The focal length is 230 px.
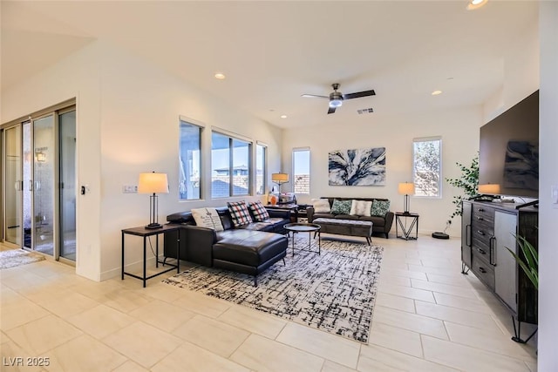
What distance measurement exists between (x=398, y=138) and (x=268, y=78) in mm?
4004

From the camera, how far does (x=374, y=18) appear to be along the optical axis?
2.50 metres

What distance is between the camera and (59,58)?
11.0ft

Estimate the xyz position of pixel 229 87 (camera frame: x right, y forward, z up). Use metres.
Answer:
(-0.93, 4.38, 1.85)

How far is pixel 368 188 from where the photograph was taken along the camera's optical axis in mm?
6500

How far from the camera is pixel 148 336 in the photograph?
1.89m

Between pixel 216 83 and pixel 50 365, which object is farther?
pixel 216 83

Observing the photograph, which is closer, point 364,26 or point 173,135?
point 364,26

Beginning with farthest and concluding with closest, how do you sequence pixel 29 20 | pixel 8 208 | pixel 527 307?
pixel 8 208, pixel 29 20, pixel 527 307

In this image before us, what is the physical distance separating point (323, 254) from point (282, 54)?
3.26 meters

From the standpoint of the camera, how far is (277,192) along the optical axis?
277 inches

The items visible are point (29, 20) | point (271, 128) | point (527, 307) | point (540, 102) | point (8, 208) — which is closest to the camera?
point (540, 102)

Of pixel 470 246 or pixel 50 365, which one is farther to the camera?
pixel 470 246

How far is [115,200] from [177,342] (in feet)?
7.03

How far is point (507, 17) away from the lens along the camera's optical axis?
2.47m

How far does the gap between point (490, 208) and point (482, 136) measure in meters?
1.34

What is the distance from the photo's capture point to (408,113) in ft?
19.7

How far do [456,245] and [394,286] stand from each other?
114 inches

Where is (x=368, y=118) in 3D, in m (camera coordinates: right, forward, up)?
(2.42, 6.30, 1.84)

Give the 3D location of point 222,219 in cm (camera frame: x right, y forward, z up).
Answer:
(-104, 430, -61)

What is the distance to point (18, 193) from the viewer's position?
4496mm

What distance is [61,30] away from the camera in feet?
9.02

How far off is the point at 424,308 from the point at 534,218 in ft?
4.08
